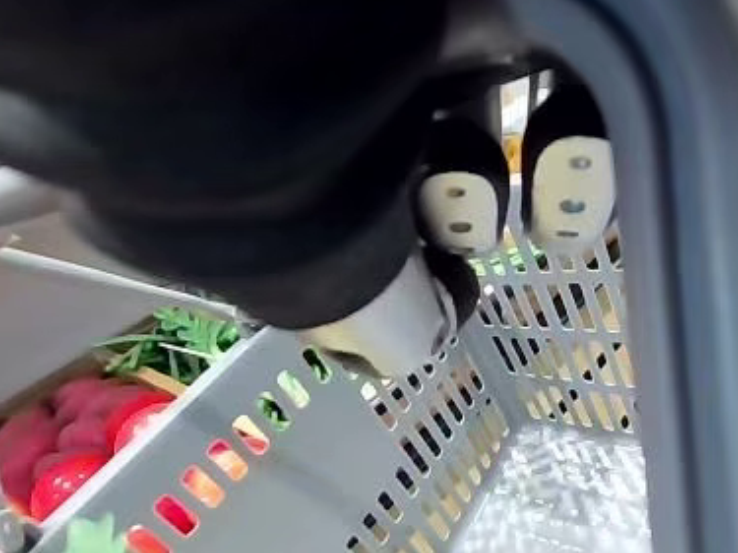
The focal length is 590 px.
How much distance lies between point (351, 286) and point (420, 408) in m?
0.310

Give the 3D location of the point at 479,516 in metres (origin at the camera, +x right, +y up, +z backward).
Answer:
(0.071, -0.152, -0.373)

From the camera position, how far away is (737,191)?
0.048 meters

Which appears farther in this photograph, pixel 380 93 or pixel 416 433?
pixel 416 433

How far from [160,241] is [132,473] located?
22.9cm

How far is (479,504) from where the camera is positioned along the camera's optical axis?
0.379m

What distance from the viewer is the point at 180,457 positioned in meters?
0.275

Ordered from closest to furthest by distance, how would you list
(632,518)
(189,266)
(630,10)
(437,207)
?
(630,10), (189,266), (437,207), (632,518)

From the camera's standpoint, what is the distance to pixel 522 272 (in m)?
0.333

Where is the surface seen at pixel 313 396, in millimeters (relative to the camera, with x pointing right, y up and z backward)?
(-28, -63, -319)

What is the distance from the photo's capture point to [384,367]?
105mm

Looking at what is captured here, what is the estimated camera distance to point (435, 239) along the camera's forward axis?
9.9 cm

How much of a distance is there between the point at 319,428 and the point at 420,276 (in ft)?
0.799

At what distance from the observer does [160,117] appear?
56 mm

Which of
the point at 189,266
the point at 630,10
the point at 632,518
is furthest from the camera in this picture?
the point at 632,518

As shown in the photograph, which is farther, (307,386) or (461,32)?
(307,386)

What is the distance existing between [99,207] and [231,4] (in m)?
0.029

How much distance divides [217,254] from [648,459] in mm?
52

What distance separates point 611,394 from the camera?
0.336 meters

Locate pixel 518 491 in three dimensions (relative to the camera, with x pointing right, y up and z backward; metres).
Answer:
(0.096, -0.138, -0.373)

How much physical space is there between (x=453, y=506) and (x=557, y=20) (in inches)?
14.39

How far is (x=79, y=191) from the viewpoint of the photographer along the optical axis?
6.6 cm

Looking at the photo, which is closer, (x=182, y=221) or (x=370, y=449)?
(x=182, y=221)
